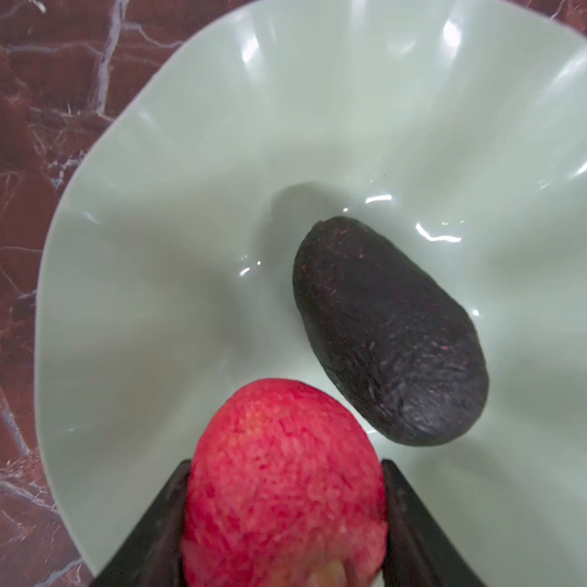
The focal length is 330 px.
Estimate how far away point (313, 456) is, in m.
0.076
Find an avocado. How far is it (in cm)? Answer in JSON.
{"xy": [394, 341], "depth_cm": 11.3}
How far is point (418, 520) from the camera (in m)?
0.069
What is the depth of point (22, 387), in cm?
15.8
